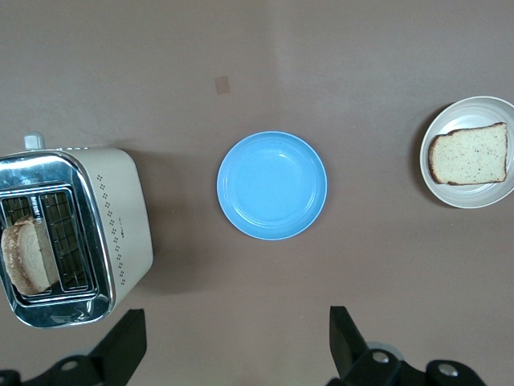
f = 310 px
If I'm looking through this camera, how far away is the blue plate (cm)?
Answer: 57.5 centimetres.
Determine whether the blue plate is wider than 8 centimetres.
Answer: Yes.
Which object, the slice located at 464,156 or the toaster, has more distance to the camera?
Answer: The slice.
